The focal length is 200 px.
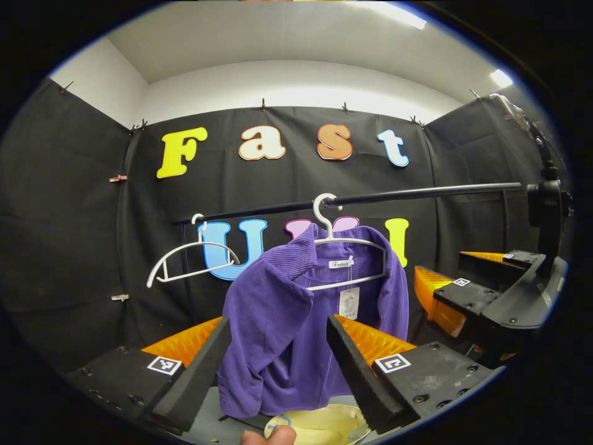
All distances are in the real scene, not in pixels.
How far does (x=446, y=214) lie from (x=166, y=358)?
3.900 feet

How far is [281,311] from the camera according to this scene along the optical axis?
295 mm

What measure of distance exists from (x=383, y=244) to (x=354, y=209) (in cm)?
55.7

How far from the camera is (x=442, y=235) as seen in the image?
0.845 meters

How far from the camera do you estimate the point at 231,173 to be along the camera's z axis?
0.865 m

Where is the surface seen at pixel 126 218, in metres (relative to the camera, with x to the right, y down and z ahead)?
(-0.883, -0.028, 0.750)

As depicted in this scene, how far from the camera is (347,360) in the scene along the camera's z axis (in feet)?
0.267

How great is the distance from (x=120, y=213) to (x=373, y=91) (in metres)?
1.946

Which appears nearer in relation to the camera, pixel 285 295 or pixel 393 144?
pixel 285 295

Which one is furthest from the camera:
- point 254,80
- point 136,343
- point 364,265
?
point 254,80

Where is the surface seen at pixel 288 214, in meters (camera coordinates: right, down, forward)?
(-0.036, -0.039, 0.873)

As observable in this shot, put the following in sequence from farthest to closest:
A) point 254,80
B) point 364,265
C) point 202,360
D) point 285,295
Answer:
point 254,80 → point 364,265 → point 285,295 → point 202,360

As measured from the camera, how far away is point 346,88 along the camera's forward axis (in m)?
1.098

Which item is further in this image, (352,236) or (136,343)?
(136,343)

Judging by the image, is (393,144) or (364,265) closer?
(364,265)

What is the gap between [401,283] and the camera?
364 millimetres

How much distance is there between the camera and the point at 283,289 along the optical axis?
29.3 cm

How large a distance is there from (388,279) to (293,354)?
0.263 meters

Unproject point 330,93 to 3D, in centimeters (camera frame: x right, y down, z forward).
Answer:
(26.1, -99.7, 106.2)

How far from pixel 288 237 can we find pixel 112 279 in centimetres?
95.8

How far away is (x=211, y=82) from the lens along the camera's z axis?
990 mm

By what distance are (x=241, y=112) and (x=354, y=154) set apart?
0.669 metres

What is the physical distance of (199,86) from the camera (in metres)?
0.970
